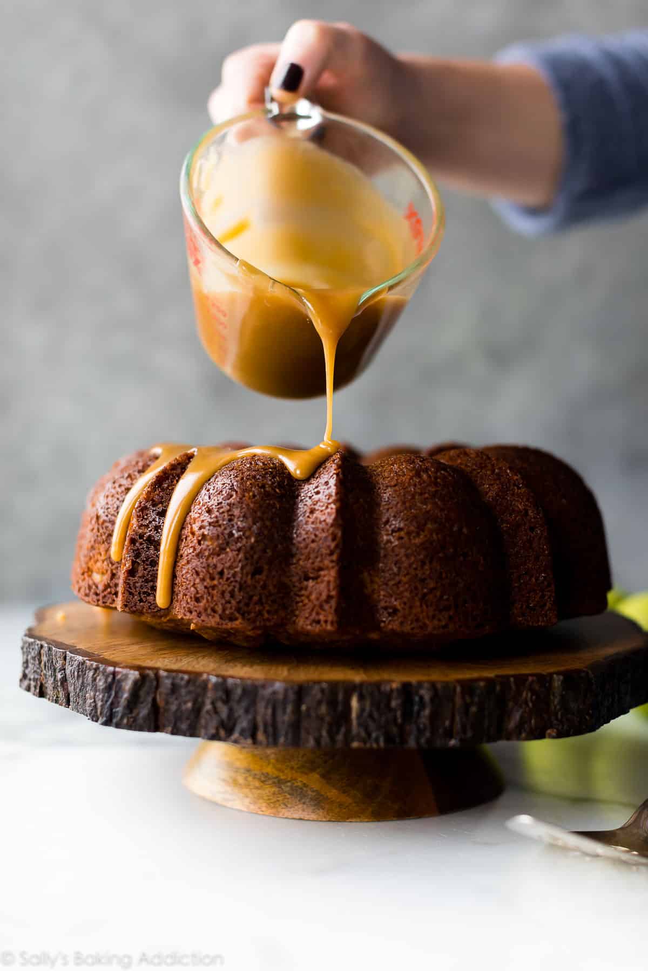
Operator: 190 mm: is the glass measuring cup wider than that?
Robot: no
Operator: So how long's the bundt cake?
Robot: Maybe 230 mm.
Operator: distance from camera to the cake stand pedestal base seen at (343,780)?
Robot: The cake stand pedestal base seen at (343,780) sits about 617 mm away.
Operator: How long is the cake stand pedestal base seen at (343,780) please?
Robot: About 140 mm.
Operator: What's the spatial distance between the bundt cake seen at (352,548) and the glass measuring cup seen at (274,307)?
Robot: Best guess: 125 mm.
